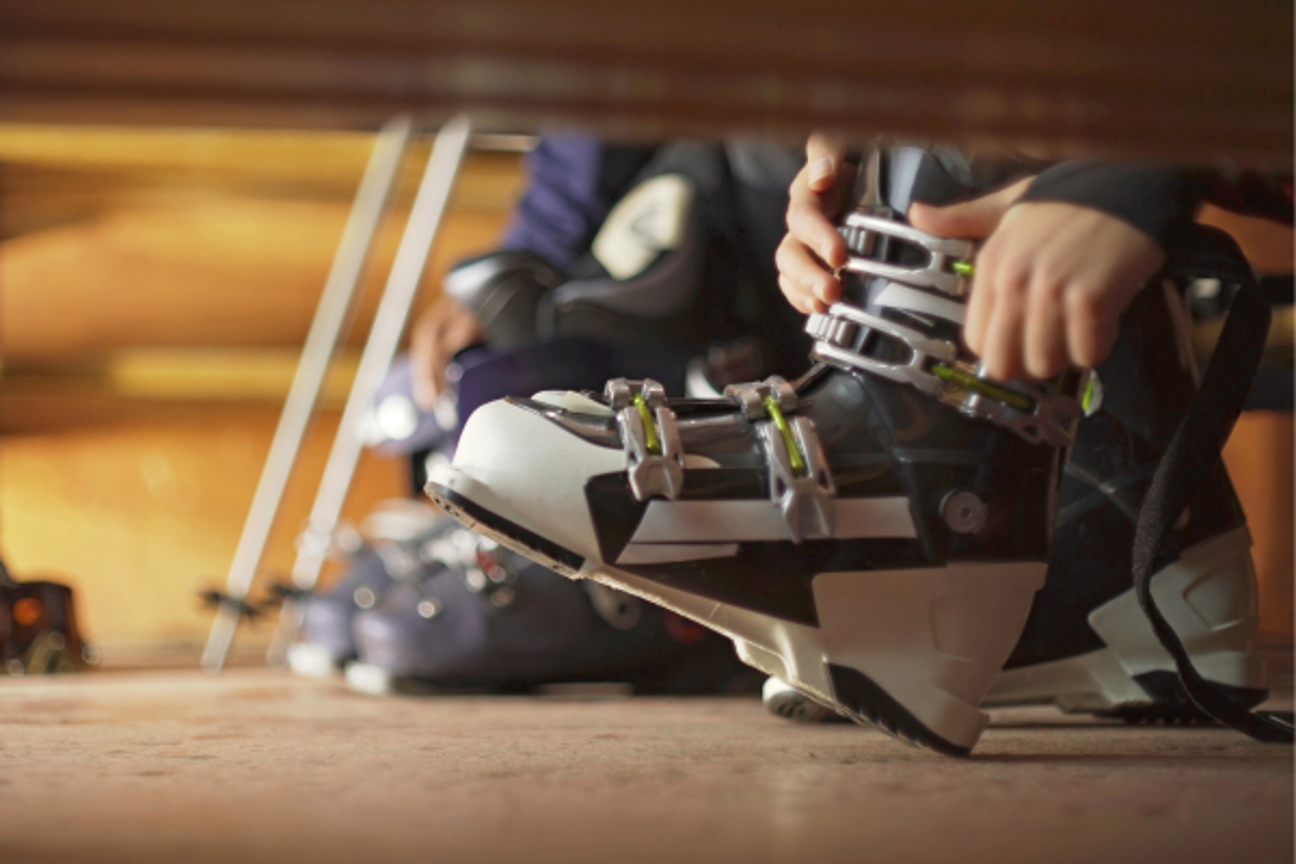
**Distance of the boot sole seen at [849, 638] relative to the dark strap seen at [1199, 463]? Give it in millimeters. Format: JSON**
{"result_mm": 206}

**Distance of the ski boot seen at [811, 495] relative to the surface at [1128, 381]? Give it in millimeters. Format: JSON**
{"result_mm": 270}

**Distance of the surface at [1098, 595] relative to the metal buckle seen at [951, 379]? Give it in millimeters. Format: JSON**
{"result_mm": 234}

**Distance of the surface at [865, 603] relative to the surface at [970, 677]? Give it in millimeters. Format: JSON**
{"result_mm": 66}

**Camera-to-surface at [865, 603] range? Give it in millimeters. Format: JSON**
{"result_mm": 925}

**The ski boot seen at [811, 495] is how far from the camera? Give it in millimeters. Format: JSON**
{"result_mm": 908}

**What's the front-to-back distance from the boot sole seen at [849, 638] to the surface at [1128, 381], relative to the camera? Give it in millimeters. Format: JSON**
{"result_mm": 157}

